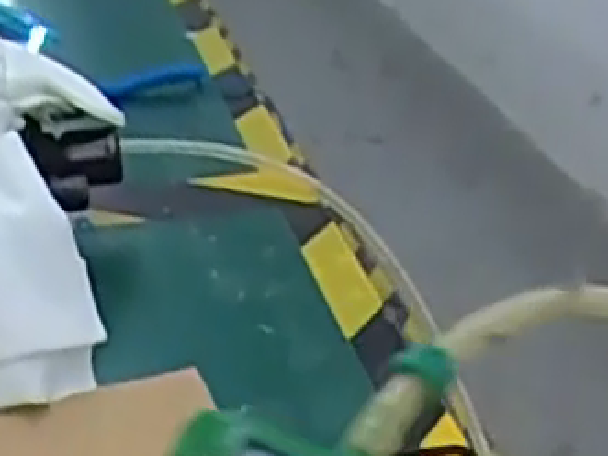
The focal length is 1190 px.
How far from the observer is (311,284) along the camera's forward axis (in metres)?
0.520

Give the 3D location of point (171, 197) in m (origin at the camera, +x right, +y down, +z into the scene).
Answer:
(-0.066, -0.015, 0.596)

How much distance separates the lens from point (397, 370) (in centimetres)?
20.7

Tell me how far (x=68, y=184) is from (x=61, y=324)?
0.326ft

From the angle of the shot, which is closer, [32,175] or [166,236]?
[32,175]

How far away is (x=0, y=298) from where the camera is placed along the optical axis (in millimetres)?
413

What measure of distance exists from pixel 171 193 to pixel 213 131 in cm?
9.6

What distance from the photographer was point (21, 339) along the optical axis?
1.354 feet

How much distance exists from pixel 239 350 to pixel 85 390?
0.078 meters

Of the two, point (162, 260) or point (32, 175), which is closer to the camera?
point (32, 175)

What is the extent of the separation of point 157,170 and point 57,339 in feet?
0.660

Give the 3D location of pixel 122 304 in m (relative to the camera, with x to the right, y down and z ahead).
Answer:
(-0.079, 0.033, 0.511)

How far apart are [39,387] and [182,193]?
211 millimetres

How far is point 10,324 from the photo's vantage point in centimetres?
41.2

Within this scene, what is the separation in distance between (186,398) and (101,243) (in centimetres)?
15.7

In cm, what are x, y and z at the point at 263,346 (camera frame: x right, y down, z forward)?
(-1.6, 4.7, 47.3)

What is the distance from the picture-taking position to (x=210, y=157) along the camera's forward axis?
59.8 cm

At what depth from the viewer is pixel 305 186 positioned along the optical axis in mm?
592

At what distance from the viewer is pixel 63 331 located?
0.424 m

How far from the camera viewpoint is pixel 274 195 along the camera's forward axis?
1.965 ft
